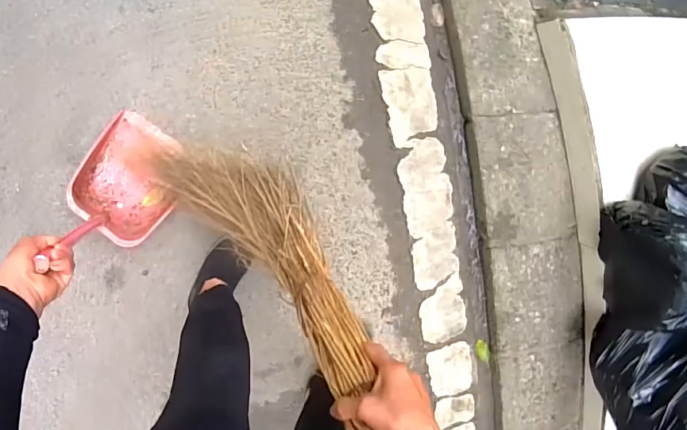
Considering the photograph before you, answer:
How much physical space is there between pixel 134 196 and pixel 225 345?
1.673ft

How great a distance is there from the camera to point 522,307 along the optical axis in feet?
4.427

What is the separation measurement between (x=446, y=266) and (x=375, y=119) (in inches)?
17.32

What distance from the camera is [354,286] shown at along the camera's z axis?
4.256ft

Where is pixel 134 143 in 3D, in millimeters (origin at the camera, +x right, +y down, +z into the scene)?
(-493, -193, 1104)

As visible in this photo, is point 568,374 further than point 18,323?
Yes

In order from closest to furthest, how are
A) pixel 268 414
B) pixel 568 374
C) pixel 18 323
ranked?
pixel 18 323
pixel 268 414
pixel 568 374

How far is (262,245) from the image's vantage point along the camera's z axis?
799 mm

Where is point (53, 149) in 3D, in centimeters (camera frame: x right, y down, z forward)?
(-72.4, -20.7, 109.4)

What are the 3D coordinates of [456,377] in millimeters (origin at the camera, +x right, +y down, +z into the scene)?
(356, 476, 1405)

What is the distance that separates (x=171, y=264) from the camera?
46.89 inches

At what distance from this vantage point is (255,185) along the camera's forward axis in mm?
884

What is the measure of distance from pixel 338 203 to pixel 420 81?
39.1 cm

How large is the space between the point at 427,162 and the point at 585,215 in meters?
0.480

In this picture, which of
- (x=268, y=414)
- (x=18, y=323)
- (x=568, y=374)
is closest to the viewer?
(x=18, y=323)

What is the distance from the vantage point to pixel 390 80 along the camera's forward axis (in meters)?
1.235

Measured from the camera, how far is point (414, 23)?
3.983 ft

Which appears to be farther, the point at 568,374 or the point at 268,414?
the point at 568,374

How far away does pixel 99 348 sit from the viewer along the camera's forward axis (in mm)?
1176

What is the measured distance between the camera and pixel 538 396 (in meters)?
1.426

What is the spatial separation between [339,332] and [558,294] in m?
1.007

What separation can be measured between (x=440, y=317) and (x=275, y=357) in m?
0.488
